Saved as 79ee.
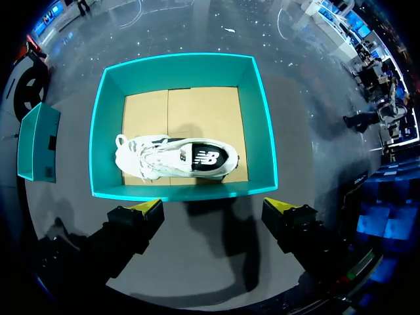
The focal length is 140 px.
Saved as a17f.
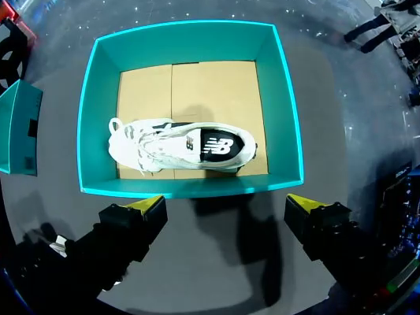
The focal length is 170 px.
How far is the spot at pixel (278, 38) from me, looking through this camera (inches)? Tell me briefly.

Depth: 9.1 inches.

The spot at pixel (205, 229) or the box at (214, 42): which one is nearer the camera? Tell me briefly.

The box at (214, 42), it seems.

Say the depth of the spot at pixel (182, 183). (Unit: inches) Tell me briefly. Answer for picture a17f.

Looks like 11.9 inches.

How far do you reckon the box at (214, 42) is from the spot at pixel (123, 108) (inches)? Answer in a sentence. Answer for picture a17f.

It comes to 10.2 inches.

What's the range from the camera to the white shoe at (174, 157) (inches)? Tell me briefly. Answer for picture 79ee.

Estimated at 10.0 inches.

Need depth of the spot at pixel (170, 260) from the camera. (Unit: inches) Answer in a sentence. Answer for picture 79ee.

The camera is 12.4 inches from the spot at pixel (170, 260).

